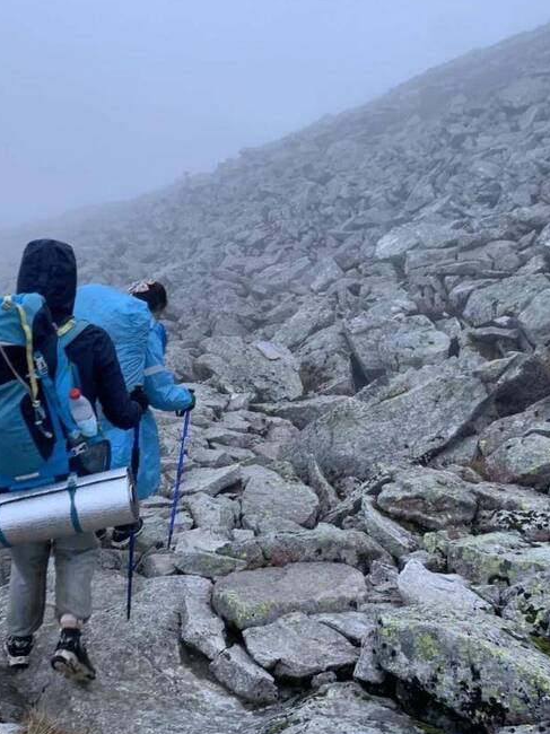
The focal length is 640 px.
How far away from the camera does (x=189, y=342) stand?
18825 mm

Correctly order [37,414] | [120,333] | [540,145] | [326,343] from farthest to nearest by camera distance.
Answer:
[540,145], [326,343], [120,333], [37,414]

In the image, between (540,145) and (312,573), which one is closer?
(312,573)

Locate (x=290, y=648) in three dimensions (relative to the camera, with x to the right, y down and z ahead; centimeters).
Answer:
(13, 240, 532)

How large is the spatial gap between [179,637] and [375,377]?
32.5ft

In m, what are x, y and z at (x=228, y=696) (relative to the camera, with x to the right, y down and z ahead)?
(-0.38, 2.69, 5.07)

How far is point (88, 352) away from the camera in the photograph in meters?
4.81

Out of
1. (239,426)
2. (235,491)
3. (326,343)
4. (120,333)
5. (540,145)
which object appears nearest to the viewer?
(120,333)

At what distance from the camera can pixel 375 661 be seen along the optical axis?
487cm

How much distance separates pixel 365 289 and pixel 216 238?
1702 centimetres

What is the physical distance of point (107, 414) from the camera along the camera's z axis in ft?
16.8

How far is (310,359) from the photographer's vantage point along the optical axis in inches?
620

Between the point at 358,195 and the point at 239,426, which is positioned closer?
the point at 239,426

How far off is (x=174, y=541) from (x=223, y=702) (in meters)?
3.12

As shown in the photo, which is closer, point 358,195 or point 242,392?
point 242,392

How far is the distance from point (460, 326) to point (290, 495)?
788cm

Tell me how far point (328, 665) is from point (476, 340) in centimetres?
992

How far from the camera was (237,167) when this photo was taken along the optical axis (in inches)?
2177

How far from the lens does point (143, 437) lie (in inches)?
267

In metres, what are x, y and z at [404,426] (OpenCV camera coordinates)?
(2.11, 0.97, 10.36)

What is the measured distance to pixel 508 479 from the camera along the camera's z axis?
856 cm

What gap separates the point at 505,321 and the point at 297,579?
9.24 m

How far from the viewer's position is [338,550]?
23.5 ft
